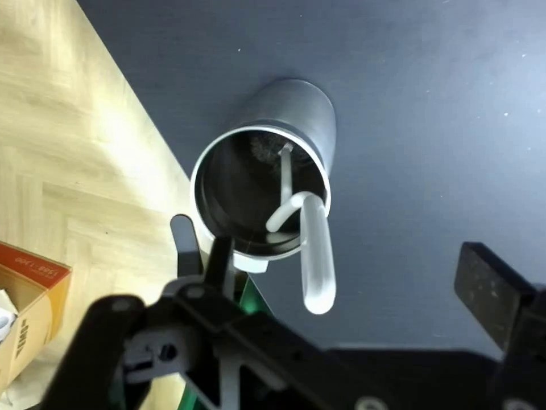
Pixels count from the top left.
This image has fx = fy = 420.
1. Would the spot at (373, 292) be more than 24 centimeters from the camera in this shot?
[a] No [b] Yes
[b]
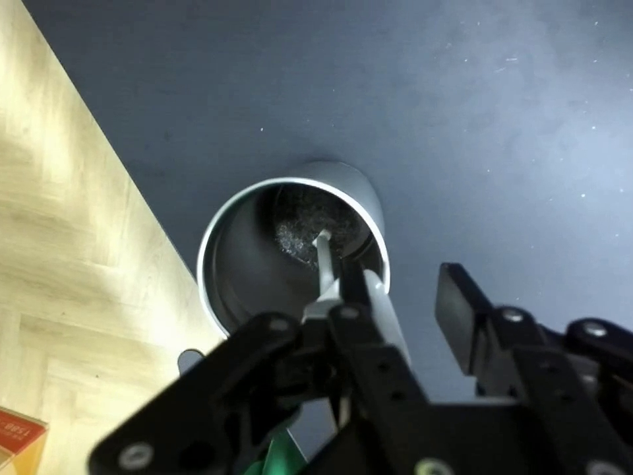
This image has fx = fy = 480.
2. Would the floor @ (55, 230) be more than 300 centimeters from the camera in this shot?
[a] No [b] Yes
[a]
